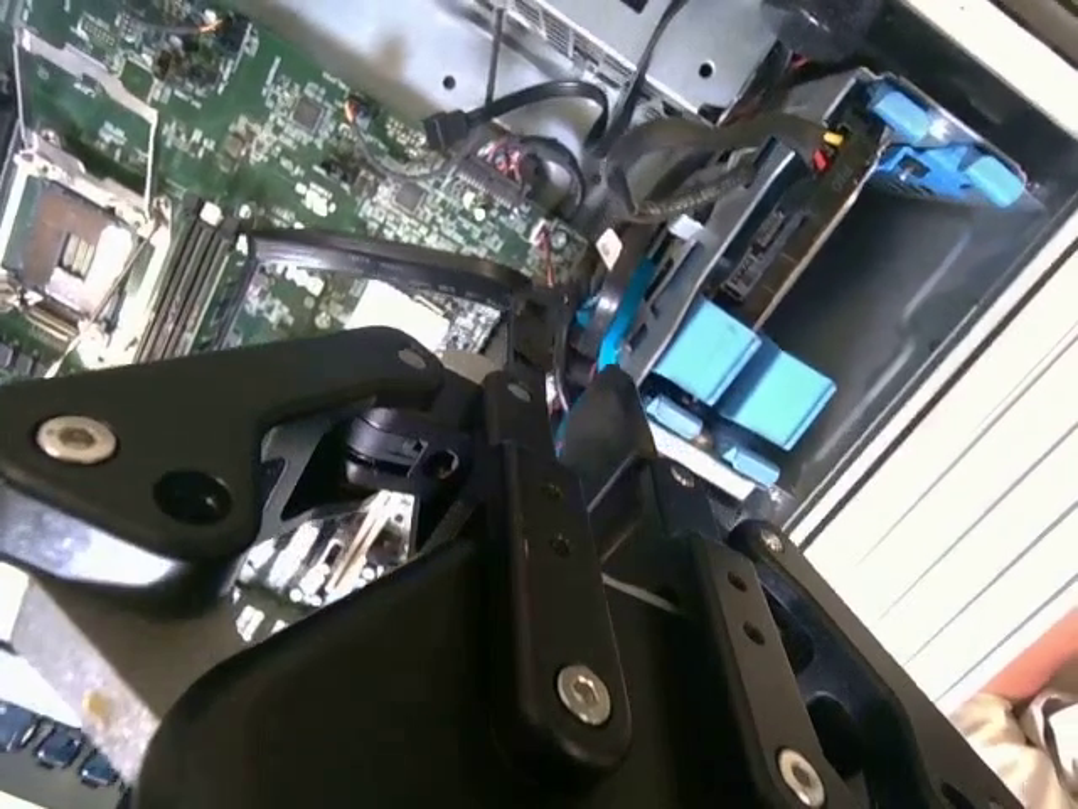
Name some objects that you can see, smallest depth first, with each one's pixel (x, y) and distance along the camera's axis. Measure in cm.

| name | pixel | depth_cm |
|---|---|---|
| blue plastic latch | [908, 120] | 17.4 |
| blue plastic latch | [989, 174] | 17.7 |
| blue plastic latch | [711, 348] | 20.1 |
| blue plastic latch | [661, 410] | 20.6 |
| blue plastic latch | [779, 396] | 20.6 |
| blue plastic latch | [748, 464] | 21.0 |
| green circuit board | [250, 125] | 30.9 |

